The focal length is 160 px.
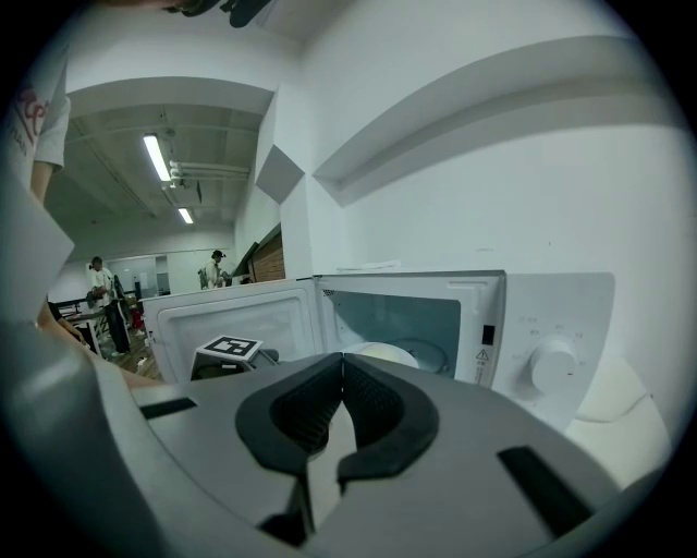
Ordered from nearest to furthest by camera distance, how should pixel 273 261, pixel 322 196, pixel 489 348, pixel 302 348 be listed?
pixel 489 348, pixel 302 348, pixel 322 196, pixel 273 261

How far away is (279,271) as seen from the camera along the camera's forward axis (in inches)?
76.60

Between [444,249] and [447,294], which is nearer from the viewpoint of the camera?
[447,294]

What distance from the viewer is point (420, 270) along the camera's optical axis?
19.5 cm

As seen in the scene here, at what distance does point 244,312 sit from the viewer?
0.948ft

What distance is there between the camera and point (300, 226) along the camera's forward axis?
2.623ft

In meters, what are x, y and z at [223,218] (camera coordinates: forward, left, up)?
(4.234, 3.799, 1.719)

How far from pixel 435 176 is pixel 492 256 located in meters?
0.312

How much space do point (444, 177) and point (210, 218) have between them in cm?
600.9

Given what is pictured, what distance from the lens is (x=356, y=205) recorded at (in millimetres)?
751

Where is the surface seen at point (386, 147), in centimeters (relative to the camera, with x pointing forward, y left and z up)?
(56.3, -16.0, 51.6)

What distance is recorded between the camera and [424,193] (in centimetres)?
49.8

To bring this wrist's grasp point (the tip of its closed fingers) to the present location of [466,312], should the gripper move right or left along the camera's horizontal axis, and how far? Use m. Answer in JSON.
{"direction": "right", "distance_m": 0.139}

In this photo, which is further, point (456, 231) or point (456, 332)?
point (456, 231)

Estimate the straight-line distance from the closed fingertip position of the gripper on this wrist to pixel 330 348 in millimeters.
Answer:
309

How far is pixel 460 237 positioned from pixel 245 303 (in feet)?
1.911

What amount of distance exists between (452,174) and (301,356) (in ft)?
2.195

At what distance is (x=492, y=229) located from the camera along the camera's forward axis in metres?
0.356

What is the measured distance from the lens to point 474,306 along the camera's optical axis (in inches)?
5.82

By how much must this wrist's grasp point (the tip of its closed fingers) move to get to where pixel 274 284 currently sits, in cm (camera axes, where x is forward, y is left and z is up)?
(21.4, 14.0, 3.1)

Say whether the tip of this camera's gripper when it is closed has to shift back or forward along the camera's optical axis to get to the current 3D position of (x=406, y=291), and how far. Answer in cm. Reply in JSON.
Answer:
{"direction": "forward", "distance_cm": 10.5}

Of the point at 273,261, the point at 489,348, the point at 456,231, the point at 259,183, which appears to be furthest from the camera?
the point at 273,261

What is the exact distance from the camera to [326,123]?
1.951ft

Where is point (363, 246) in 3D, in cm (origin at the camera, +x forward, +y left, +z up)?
(75.4, -7.6, 12.7)

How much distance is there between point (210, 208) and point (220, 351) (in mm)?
5632

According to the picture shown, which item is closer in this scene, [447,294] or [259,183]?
[447,294]

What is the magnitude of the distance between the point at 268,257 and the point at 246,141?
2.038 meters
